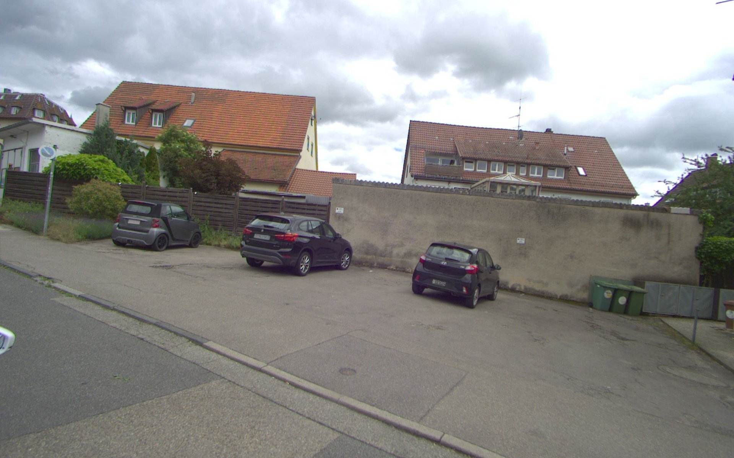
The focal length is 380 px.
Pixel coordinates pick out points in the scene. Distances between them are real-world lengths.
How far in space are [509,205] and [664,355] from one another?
7975mm

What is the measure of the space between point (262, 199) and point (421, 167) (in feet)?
66.3

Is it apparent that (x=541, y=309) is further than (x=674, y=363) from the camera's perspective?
Yes

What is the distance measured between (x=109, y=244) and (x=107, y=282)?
6509mm

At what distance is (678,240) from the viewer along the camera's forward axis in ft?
49.8

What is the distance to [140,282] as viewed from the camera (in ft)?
23.6

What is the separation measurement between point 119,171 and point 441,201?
1372 centimetres

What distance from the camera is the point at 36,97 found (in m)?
59.3

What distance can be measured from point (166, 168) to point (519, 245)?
20744mm

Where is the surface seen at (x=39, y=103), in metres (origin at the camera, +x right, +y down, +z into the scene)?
(-51.10, -20.38, 58.64)

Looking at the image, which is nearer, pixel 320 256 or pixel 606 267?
pixel 320 256

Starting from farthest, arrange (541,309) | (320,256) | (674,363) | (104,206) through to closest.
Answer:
(104,206) > (541,309) > (320,256) > (674,363)

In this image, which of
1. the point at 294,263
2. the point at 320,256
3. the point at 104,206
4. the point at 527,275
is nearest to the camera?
the point at 294,263

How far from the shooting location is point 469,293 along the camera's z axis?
29.5ft

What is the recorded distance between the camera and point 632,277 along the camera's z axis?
15141 millimetres

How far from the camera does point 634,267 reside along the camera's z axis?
15.1m

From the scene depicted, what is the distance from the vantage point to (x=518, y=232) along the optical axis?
15100 mm

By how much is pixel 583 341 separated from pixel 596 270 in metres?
8.61

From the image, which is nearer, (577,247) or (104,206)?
(104,206)

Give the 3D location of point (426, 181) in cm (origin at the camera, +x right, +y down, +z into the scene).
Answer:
(499, -479, 3253)

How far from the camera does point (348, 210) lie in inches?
595

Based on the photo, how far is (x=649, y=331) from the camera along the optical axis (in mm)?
11399

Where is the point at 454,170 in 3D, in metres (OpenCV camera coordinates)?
(7.32, -5.69, 32.14)
